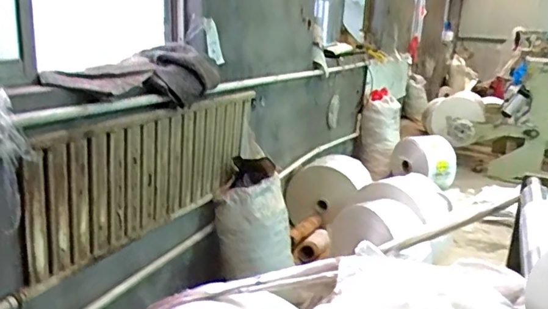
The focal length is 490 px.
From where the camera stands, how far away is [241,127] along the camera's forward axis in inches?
86.93

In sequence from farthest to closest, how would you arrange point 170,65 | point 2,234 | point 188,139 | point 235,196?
point 235,196 > point 188,139 > point 170,65 > point 2,234

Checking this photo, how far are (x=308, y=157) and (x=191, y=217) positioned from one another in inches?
42.08

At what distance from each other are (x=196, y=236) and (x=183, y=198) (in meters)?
0.204

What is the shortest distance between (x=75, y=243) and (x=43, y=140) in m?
0.330

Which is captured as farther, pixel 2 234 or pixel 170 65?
pixel 170 65

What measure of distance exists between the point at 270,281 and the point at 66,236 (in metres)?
0.777

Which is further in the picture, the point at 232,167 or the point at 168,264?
the point at 232,167

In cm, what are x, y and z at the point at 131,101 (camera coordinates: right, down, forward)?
(-47.1, -17.5, 161.0)

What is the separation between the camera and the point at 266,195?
214.1cm

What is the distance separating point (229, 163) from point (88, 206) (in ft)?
2.539

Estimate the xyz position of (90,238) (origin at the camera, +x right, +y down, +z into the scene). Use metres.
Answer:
(-0.581, 0.266, 1.542)

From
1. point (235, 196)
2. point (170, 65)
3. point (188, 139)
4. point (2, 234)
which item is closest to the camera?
point (2, 234)

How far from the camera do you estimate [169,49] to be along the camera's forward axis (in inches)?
69.95

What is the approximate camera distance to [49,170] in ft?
4.277

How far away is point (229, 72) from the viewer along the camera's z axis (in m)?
2.150

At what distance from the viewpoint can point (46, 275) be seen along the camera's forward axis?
141.4 cm

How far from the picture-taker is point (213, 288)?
1.049 meters

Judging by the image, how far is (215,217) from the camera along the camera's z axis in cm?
212.0

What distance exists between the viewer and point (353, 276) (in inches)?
22.26

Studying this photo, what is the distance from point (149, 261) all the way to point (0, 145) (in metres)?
0.763

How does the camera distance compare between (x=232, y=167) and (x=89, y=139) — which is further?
(x=232, y=167)

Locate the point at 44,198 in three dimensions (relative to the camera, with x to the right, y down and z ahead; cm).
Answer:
(-61.8, 11.9, 130.8)
